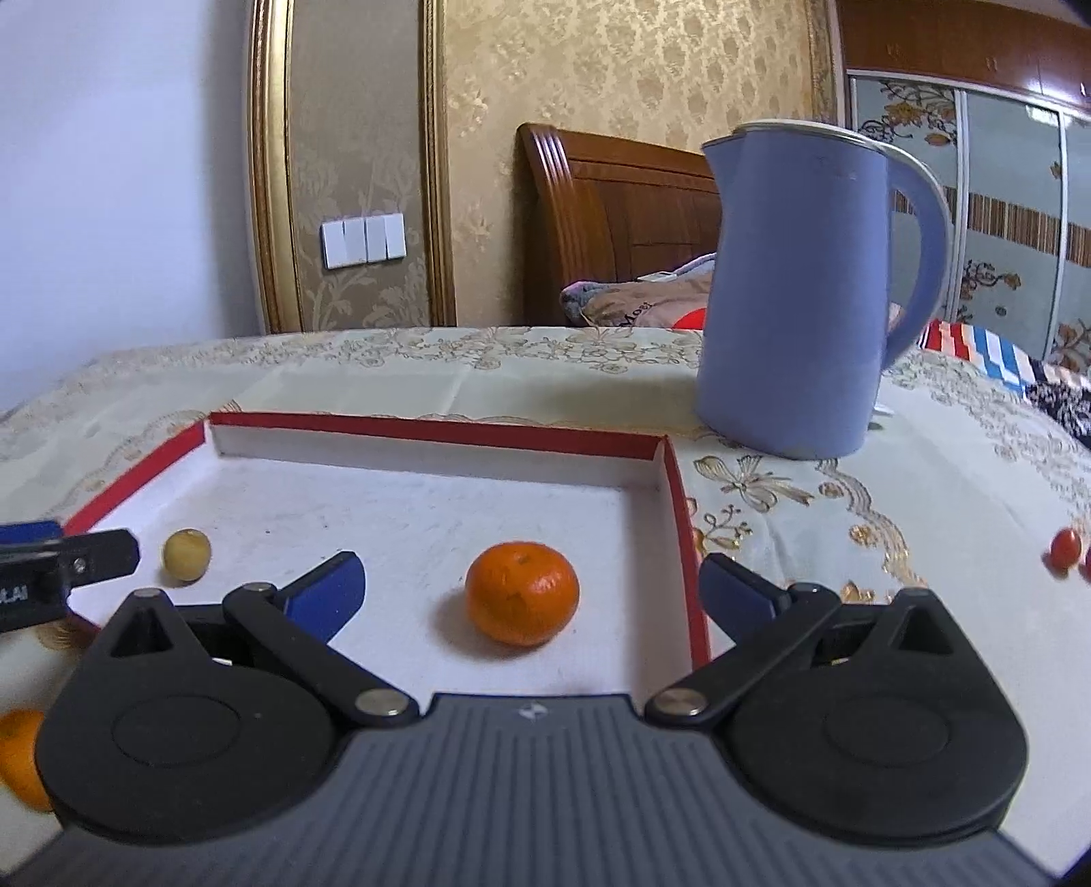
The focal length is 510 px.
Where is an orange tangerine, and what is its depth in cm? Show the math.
Pixel: (522, 593)
Edges: (466, 595), (579, 595)
Apparent size = 579 − 466 = 113 px
Actual size ≈ 4.3 cm
Distance = focal length × actual size ÷ apparent size = 510 × 4.3 ÷ 113 = 19.4 cm
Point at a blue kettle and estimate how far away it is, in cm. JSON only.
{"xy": [804, 294], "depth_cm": 28.9}
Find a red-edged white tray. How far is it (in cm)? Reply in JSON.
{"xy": [436, 430], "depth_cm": 29.5}
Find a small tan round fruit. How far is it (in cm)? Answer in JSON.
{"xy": [185, 554], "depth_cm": 20.4}
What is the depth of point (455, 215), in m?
1.060
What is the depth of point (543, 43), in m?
1.022
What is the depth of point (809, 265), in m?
0.281
